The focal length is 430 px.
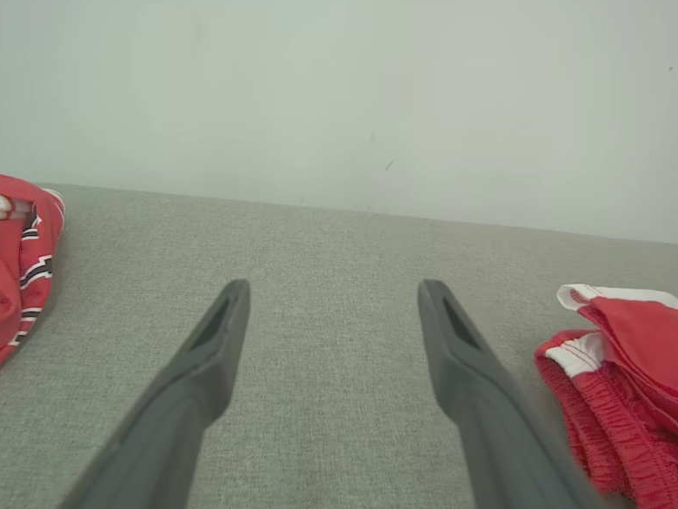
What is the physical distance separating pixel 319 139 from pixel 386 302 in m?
0.335

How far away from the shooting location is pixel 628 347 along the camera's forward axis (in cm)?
21.7

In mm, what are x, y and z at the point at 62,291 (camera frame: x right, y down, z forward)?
(-173, 23, 261)

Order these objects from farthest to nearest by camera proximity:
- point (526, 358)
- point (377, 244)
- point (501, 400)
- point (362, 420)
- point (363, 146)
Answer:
point (363, 146)
point (377, 244)
point (526, 358)
point (362, 420)
point (501, 400)

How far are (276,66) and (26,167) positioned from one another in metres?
0.346

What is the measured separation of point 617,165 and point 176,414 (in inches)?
30.26

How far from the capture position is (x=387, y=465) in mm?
201

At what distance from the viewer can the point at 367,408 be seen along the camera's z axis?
224mm

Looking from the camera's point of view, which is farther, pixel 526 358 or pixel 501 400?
pixel 526 358

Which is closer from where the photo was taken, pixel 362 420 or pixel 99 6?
pixel 362 420

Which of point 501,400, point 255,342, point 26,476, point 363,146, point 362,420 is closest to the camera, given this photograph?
point 501,400

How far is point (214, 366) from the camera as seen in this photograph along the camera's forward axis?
79 millimetres

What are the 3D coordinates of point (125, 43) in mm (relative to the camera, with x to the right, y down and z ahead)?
(-246, -243, 477)

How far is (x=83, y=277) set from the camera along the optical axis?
274mm

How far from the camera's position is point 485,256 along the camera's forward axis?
15.60 inches

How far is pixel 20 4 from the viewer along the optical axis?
1.445ft

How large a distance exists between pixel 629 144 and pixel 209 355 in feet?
2.484

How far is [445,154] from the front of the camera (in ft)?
2.006

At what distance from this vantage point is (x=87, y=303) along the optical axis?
0.836 ft

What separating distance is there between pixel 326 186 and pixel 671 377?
0.465 meters

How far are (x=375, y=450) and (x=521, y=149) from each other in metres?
0.546

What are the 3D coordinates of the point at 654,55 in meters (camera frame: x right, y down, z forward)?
(0.436, -0.275, 0.580)

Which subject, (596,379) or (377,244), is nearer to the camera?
(596,379)
